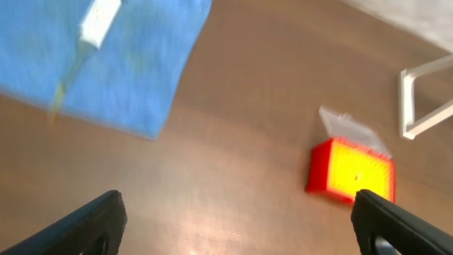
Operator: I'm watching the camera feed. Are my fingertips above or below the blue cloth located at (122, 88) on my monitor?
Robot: Below
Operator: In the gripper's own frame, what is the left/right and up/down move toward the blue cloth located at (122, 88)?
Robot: Left: 0.181 m, down: 0.072 m
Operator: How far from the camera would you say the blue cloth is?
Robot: 0.390 m
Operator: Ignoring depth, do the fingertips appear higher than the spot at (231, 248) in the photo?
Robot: Yes
